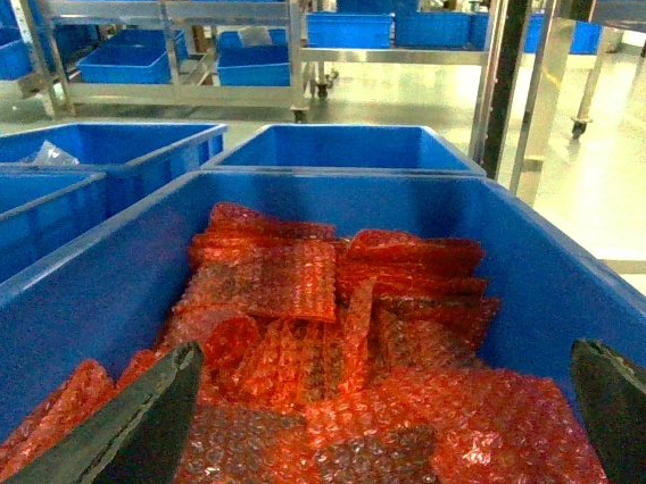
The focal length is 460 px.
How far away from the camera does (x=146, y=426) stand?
0.076 meters

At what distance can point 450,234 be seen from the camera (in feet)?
1.797

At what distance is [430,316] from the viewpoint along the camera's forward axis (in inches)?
16.53

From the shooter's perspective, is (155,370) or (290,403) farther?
(290,403)

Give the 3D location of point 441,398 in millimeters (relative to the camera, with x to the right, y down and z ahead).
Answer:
(68, 90, 257)

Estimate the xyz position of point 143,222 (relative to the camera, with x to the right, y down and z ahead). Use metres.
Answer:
(-0.149, -0.016, 0.389)

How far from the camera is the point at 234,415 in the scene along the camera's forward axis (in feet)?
0.853

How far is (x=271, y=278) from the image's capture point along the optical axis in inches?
16.58

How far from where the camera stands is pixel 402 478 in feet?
0.716

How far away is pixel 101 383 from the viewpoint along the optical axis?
279mm

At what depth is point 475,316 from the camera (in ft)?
1.386

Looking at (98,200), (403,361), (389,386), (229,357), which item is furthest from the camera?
(98,200)

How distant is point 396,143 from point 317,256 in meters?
0.588

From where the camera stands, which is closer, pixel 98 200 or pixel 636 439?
pixel 636 439

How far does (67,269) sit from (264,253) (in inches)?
7.78

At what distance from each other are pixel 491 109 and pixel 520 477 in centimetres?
68.1

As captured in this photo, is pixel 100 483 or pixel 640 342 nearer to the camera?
pixel 100 483

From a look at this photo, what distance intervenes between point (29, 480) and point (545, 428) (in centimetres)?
24.4

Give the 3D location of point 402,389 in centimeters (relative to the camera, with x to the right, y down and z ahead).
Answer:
(4.8, 8.8, 27.0)

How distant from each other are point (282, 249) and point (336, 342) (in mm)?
135

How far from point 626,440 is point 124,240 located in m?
0.347

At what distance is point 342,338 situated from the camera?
1.193ft

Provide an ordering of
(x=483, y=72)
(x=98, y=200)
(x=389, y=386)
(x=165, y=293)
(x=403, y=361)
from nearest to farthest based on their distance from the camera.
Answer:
(x=389, y=386) < (x=403, y=361) < (x=165, y=293) < (x=98, y=200) < (x=483, y=72)
